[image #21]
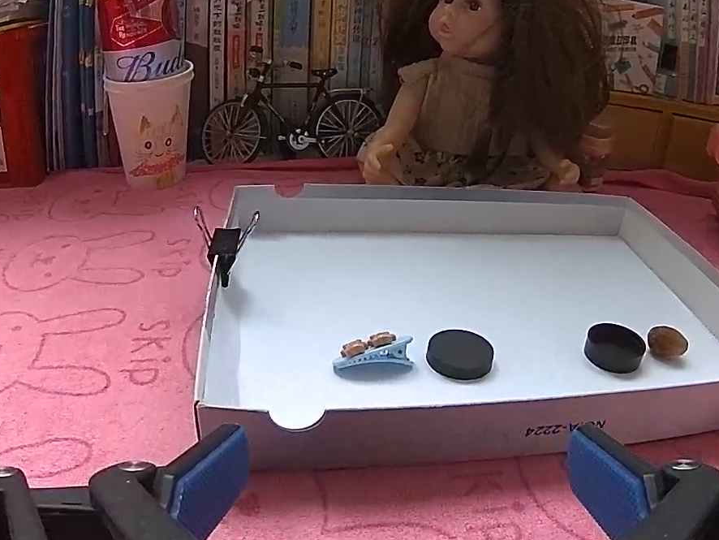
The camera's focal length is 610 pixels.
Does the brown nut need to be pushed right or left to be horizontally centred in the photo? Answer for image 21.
left
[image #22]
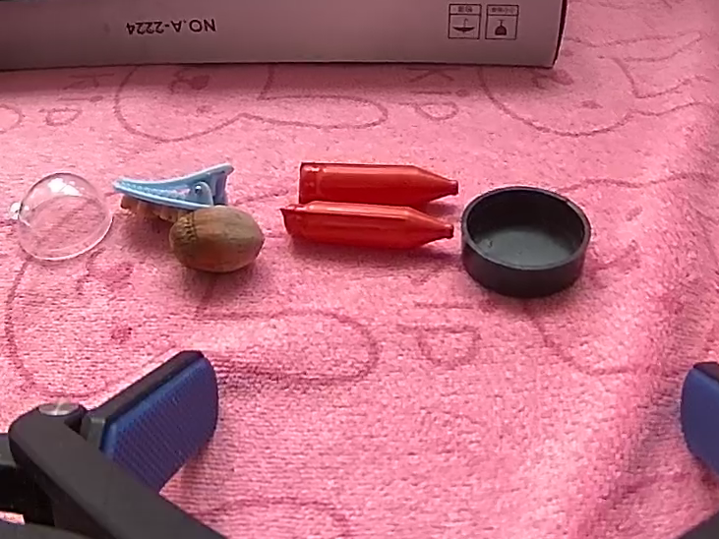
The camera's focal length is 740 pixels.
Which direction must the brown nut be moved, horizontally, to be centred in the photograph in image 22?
right
